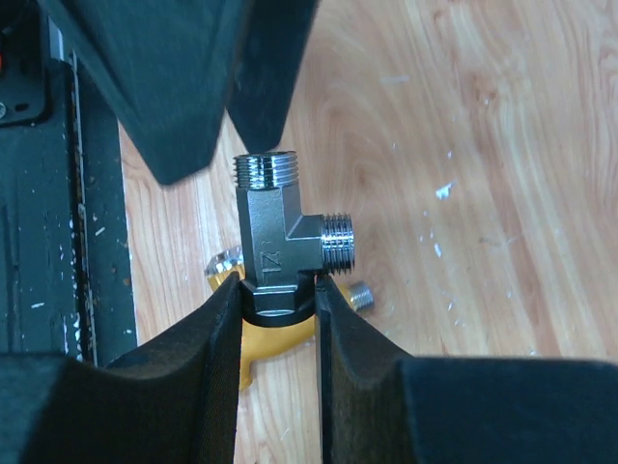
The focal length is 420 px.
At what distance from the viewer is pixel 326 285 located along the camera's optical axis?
0.129 metres

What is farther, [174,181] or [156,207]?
[156,207]

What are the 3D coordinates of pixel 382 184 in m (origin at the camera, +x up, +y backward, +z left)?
(0.034, -0.296, -0.052)

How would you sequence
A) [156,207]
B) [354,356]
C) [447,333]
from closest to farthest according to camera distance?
[354,356]
[447,333]
[156,207]

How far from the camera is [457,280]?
0.921 feet

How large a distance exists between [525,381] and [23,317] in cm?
33.0

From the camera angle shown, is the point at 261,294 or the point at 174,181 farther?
the point at 261,294

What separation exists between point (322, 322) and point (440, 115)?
0.815ft

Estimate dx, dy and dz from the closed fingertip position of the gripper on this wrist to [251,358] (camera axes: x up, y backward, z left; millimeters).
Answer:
(-59, -107, 26)

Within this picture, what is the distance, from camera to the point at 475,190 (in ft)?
0.963

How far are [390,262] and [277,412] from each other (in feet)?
0.402

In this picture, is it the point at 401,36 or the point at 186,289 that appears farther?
the point at 401,36

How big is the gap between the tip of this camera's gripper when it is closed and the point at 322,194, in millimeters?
154

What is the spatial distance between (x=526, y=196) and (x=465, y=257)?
0.063m

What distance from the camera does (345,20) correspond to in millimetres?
324

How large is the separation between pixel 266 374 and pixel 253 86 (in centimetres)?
18.3

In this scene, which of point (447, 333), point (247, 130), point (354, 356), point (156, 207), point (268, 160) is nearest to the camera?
point (354, 356)

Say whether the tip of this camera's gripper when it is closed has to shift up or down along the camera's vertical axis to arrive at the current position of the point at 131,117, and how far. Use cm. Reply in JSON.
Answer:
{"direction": "up", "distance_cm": 4.2}

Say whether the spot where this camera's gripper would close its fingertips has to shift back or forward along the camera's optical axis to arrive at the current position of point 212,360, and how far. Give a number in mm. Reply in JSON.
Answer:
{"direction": "back", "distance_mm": 69}

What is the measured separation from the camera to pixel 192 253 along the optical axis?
28.8cm

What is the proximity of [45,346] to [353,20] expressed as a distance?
1.074ft

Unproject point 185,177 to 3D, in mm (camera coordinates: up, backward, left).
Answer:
(12, -89, 27)

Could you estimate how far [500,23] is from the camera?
1.052 feet

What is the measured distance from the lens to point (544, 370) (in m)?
0.034

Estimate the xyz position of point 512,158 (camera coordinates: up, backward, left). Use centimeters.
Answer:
(5.3, -29.8, -14.5)

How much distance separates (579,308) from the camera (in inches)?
10.85

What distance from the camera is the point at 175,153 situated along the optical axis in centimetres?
8.6
